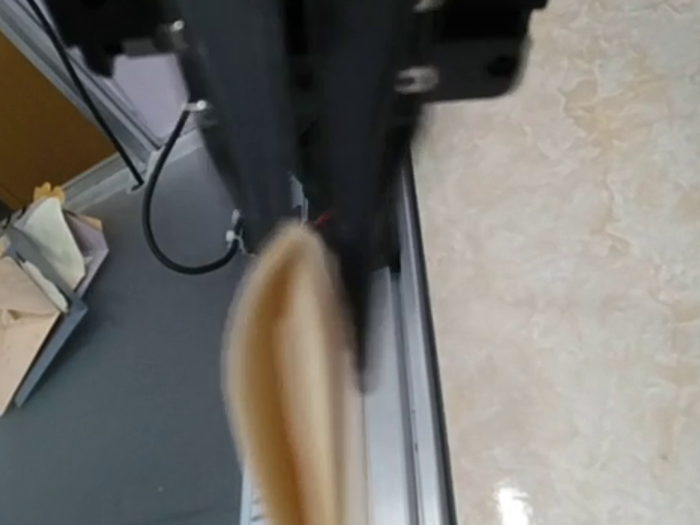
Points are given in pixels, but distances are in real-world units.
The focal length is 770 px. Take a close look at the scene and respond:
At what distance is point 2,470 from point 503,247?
1.490 ft

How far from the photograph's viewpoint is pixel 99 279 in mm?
708

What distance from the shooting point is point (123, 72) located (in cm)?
75.5

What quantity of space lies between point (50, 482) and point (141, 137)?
388 mm

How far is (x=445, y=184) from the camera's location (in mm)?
536

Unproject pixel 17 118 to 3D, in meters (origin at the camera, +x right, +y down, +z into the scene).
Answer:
(-0.694, -0.302, 1.507)

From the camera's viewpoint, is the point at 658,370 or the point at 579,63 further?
the point at 579,63

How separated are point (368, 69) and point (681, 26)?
48.5 centimetres

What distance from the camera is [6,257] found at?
2.487ft

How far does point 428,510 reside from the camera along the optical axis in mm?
386

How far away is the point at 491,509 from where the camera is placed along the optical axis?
1.209 ft

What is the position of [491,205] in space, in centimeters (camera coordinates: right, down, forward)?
(9.3, -3.8, 49.9)

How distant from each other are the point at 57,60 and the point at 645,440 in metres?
0.631

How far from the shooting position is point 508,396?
40.4cm

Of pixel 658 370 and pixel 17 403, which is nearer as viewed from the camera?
pixel 658 370

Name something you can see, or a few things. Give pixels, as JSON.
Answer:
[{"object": "letter", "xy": [296, 420]}]

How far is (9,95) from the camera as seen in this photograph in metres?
1.466

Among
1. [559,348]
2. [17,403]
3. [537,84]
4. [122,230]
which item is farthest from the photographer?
[122,230]
